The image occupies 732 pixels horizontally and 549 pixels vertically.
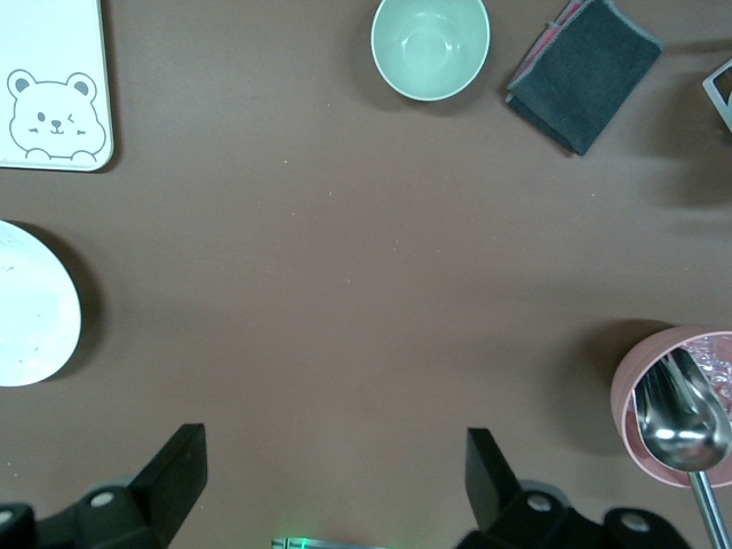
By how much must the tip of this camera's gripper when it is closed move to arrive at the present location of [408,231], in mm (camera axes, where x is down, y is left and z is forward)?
(-115, -60, 384)

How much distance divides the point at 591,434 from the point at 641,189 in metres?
0.333

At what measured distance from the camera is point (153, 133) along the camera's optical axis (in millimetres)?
527

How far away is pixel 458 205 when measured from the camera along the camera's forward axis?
0.538 metres

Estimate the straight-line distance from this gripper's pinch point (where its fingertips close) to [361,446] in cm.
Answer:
49.2

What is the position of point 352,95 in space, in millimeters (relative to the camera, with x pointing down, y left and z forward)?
(-210, 19, 511)

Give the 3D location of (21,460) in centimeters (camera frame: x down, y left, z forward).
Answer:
(27.0, 51.0, 64.4)

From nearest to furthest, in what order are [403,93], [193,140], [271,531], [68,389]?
[403,93] → [193,140] → [68,389] → [271,531]

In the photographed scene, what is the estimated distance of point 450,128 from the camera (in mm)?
517

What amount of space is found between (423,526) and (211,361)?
394mm

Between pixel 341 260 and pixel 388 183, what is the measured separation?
0.364ft

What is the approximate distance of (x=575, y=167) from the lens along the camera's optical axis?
0.523 metres

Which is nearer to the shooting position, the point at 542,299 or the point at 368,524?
the point at 542,299

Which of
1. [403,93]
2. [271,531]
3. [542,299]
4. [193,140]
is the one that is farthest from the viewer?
[271,531]

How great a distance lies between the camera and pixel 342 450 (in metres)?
0.624

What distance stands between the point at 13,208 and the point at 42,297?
0.118 metres

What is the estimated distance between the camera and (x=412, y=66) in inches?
19.44

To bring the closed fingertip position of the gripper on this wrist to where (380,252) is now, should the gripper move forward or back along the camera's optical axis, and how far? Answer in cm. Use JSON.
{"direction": "forward", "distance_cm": 39.1}

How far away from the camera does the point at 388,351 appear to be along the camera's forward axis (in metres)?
0.586

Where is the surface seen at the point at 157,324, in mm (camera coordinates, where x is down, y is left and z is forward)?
(64, 282, 587)

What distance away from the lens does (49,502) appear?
25.96 inches

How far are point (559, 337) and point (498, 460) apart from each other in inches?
19.63

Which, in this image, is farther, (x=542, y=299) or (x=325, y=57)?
(x=542, y=299)

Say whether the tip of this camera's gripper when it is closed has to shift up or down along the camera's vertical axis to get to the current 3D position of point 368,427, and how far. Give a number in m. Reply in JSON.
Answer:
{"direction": "down", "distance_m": 0.150}

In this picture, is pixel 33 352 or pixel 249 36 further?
pixel 33 352

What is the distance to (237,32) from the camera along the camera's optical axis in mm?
498

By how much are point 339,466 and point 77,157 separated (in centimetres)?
52.9
